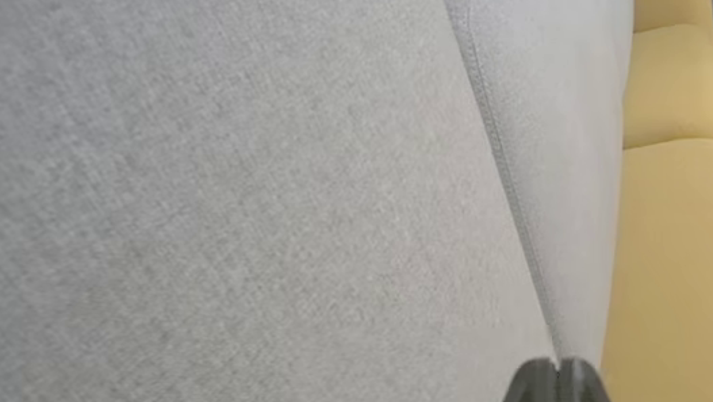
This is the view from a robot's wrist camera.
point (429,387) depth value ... 28.7 centimeters
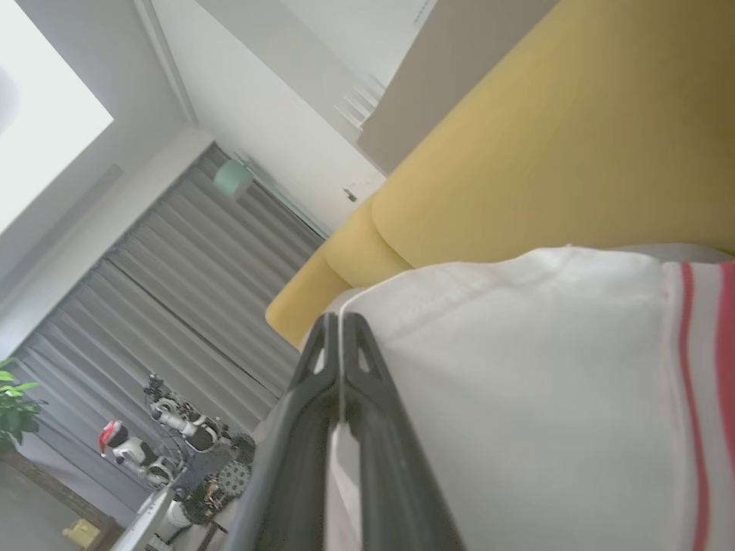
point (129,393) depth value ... 306.2 centimeters
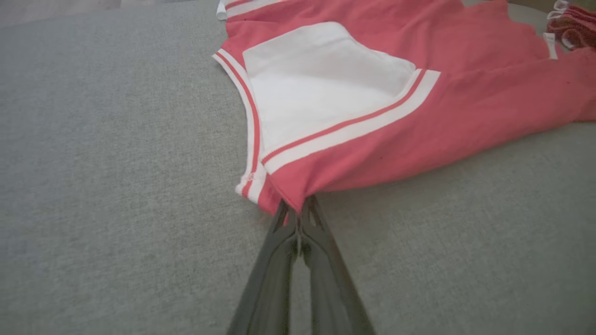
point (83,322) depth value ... 10.1 centimeters
